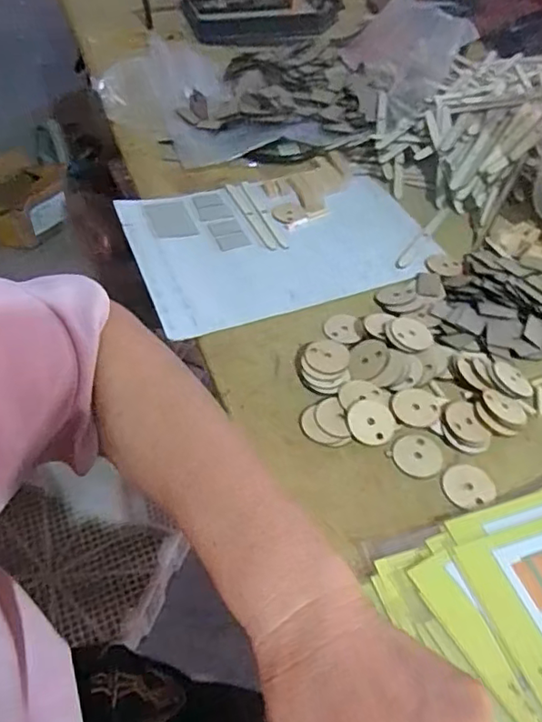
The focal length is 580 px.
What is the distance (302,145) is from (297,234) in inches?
6.45

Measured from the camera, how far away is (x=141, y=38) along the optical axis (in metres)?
0.995

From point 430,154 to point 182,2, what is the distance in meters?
0.706

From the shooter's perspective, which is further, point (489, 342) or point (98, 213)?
point (98, 213)

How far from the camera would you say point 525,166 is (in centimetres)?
59.7

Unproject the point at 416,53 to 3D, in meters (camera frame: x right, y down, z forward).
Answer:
(0.197, -0.416, 0.780)

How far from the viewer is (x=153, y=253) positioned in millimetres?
568

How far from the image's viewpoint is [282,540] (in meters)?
0.269

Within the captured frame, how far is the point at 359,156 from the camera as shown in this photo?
0.694m

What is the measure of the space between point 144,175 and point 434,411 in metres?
0.475

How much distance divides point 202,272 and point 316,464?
9.15 inches

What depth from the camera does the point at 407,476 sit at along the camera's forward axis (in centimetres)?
40.3

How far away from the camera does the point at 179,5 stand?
1.076 m

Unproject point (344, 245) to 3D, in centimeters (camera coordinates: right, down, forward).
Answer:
(7.3, -11.6, 57.7)

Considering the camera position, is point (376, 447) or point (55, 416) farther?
point (376, 447)

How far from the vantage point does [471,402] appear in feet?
1.430

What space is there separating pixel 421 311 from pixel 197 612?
843mm

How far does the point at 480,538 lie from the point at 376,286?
25.7cm

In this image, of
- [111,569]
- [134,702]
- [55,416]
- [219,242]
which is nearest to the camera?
[55,416]

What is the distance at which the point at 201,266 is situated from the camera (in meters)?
0.555

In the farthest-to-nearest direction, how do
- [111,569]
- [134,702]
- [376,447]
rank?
[111,569]
[134,702]
[376,447]

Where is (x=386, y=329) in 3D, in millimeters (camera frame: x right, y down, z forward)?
(94, -26, 472)

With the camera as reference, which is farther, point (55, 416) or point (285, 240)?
point (285, 240)
